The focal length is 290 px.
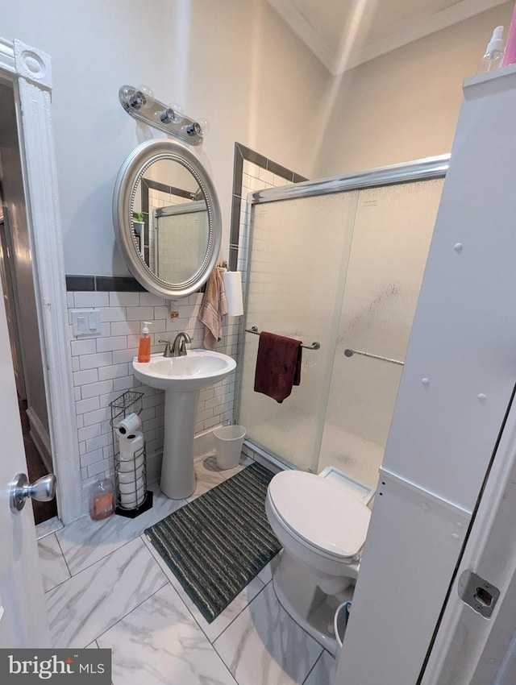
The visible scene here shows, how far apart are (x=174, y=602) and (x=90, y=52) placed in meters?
2.27

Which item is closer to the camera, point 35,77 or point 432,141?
point 35,77

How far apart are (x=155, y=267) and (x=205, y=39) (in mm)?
1182

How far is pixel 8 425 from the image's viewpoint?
0.54m

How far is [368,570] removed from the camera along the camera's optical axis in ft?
2.06

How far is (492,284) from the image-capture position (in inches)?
16.7

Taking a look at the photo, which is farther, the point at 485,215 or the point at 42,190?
the point at 42,190

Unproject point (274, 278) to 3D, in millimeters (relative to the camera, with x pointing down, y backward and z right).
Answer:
(-436, -1940, 113)

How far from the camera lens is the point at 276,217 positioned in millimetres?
1849

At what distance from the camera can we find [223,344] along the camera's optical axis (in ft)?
6.64

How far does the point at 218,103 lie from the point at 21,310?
2.00 metres

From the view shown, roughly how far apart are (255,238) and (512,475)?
1.85 m

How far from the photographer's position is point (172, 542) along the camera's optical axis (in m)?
1.41

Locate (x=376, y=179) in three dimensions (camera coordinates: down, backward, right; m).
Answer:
(-0.79, -1.39, 0.57)

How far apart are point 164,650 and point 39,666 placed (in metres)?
0.56

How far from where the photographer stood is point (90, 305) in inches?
53.0

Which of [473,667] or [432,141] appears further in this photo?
[432,141]

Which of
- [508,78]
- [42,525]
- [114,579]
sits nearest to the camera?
[508,78]

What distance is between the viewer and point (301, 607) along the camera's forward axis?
3.74ft

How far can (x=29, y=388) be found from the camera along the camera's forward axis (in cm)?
242

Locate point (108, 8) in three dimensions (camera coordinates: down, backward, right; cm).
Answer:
(-137, -117, -61)

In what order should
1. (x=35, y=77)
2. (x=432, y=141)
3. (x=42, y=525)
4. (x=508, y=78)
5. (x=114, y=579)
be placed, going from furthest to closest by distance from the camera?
(x=432, y=141)
(x=42, y=525)
(x=114, y=579)
(x=35, y=77)
(x=508, y=78)

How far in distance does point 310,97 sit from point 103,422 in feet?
8.28
